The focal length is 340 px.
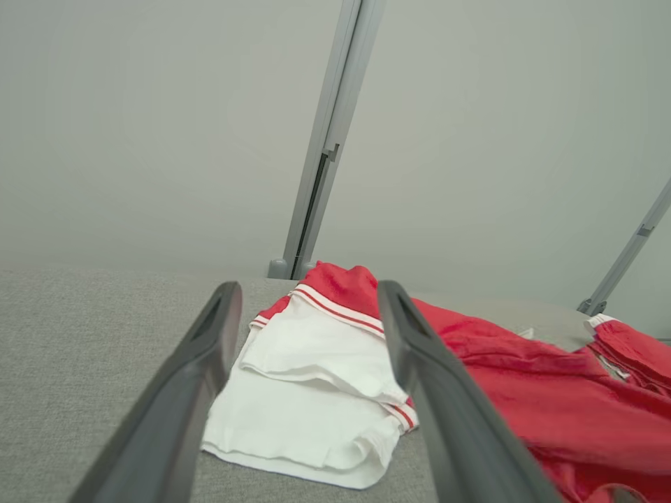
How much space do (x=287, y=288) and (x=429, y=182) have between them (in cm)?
49.4

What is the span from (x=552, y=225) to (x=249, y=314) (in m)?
0.917

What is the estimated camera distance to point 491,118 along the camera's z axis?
74.8 centimetres

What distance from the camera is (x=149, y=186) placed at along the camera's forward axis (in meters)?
0.598

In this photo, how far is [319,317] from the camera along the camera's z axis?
327mm

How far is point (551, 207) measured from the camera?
2.998ft

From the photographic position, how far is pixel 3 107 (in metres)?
0.480

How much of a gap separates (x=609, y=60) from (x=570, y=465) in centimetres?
88.7

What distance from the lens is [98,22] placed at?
478 mm

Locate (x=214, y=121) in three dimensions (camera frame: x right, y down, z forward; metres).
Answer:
(-0.207, -0.222, 0.586)

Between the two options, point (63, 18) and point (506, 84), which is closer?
point (63, 18)

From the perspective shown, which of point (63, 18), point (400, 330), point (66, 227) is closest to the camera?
point (400, 330)

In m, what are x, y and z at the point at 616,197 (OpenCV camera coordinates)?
(0.769, -0.149, 0.971)

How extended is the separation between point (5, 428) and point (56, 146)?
1.711 feet

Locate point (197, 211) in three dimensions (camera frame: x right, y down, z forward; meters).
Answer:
(-0.264, -0.076, 0.645)

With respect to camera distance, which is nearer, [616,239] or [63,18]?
[63,18]

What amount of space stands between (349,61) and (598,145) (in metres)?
0.673

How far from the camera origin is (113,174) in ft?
1.873

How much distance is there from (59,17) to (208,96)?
8.79 inches

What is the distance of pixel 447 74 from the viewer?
67.6cm

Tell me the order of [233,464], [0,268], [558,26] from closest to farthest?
[233,464] → [0,268] → [558,26]

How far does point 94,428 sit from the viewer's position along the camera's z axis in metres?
0.182

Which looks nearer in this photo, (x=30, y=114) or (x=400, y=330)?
(x=400, y=330)
